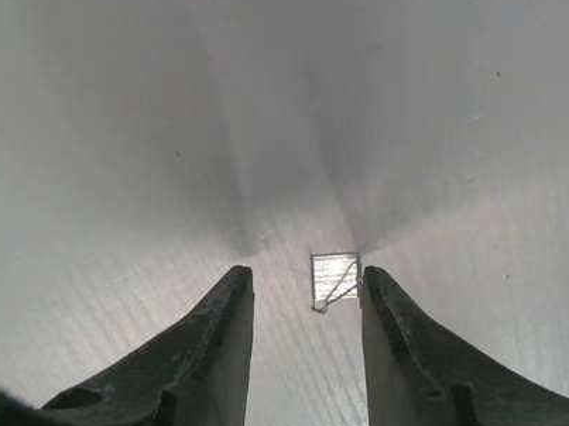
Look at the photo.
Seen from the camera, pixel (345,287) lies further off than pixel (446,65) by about 2.6 centimetres.
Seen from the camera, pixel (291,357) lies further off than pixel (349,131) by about 2.9 centimetres.
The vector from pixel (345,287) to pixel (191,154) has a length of 5.4 centimetres.
